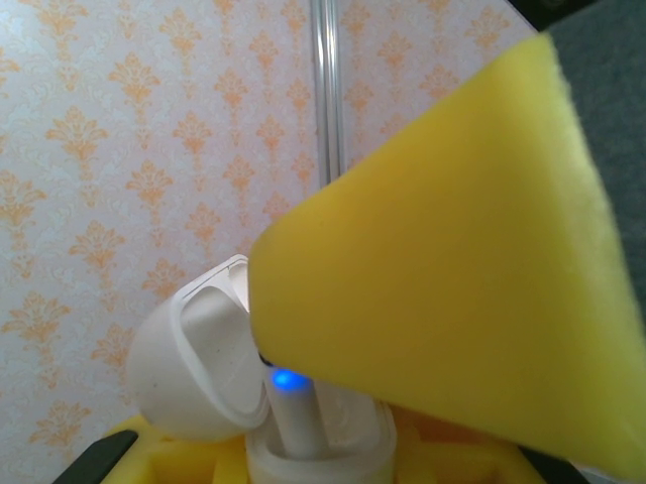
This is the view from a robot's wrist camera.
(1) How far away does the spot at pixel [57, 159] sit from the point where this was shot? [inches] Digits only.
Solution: 15.9
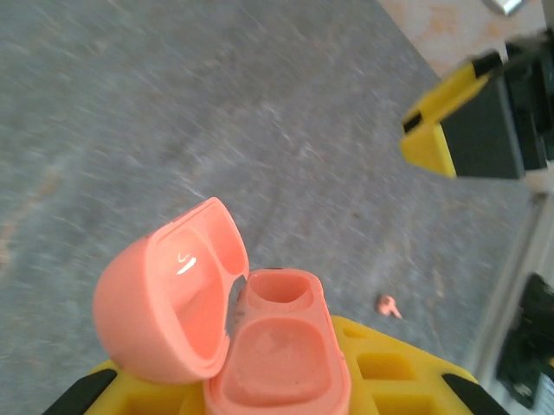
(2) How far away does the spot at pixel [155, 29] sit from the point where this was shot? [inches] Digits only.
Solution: 14.8
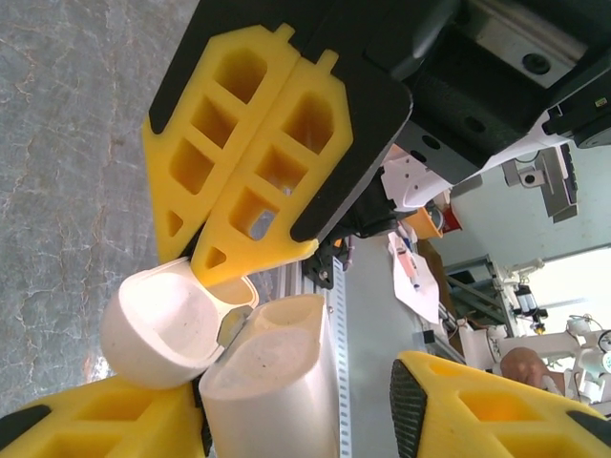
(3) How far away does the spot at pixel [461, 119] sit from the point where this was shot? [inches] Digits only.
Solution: 4.1
